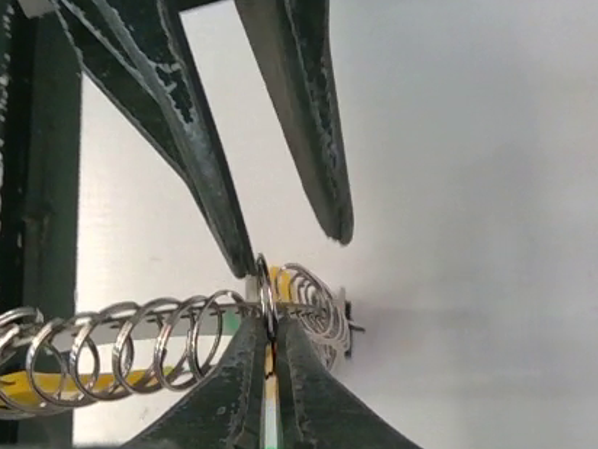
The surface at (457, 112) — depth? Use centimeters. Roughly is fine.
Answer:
~34 centimeters.
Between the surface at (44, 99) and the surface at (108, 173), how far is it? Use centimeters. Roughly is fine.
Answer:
~6 centimeters.
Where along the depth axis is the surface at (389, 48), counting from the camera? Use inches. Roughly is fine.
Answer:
~14 inches.
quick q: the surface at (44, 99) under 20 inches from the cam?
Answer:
Yes.
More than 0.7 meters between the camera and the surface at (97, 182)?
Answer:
No.
